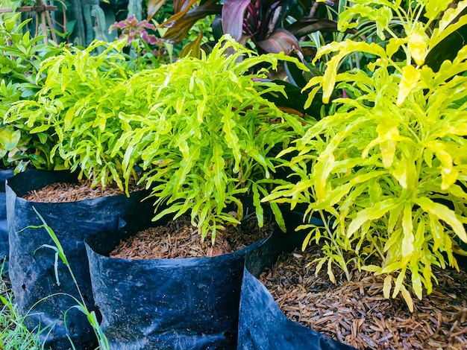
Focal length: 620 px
[INFO] true distance the potted plant at 200,184 to the black plastic grow bag at 43,259: 328 millimetres.
[INFO] point-to-point distance point 214,71–point 36,176: 519 millimetres.
[INFO] the black plastic grow bag at 43,259 depth estimate: 1068 millimetres.
[INFO] which farther the potted plant at 200,184 vs point 36,176: Point 36,176.
